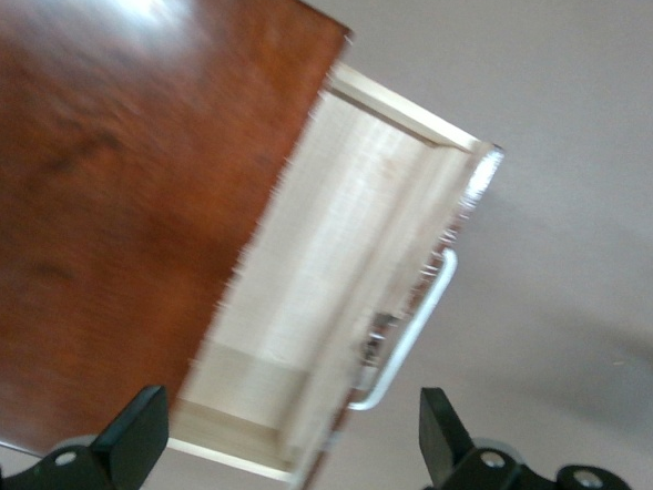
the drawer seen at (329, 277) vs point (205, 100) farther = The drawer seen at (329, 277).
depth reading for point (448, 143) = 317 mm.
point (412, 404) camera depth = 559 mm.
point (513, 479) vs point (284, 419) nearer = Point (513, 479).
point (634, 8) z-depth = 460 mm.
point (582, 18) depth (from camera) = 456 mm.
